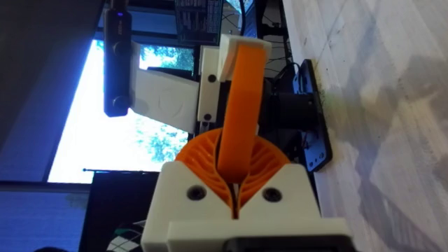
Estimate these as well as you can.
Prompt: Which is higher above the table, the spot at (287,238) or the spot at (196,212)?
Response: The spot at (196,212).

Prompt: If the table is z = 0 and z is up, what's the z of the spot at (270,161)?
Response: 15.8 cm.

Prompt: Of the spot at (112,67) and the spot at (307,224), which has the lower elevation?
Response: The spot at (307,224).

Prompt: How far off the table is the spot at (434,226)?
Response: 0.0 cm.

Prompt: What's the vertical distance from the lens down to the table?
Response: 19.7 cm.

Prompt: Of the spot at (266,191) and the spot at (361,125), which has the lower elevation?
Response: The spot at (361,125).

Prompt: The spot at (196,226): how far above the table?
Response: 19.6 cm.

